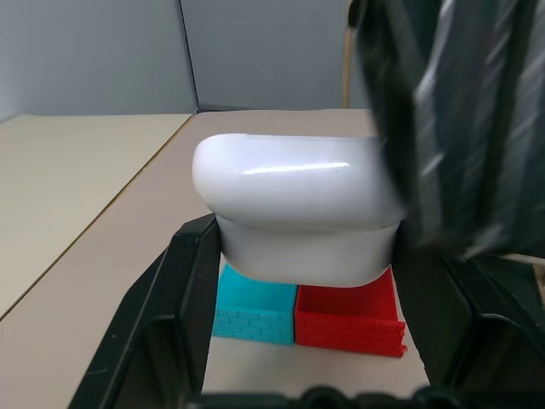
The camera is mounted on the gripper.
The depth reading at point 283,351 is 9.3 inches.
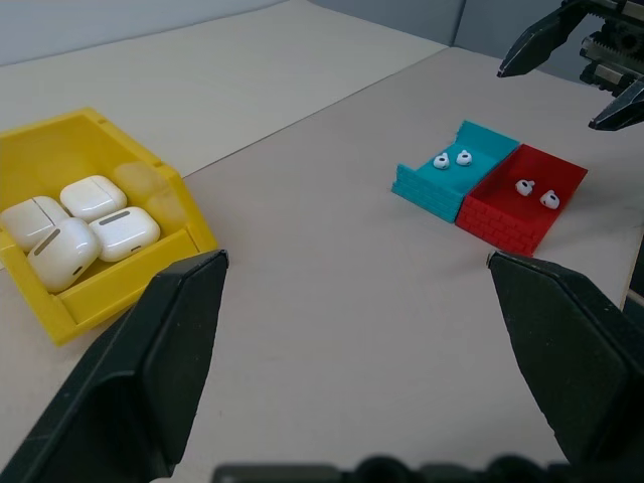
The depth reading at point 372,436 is 8.7 inches.
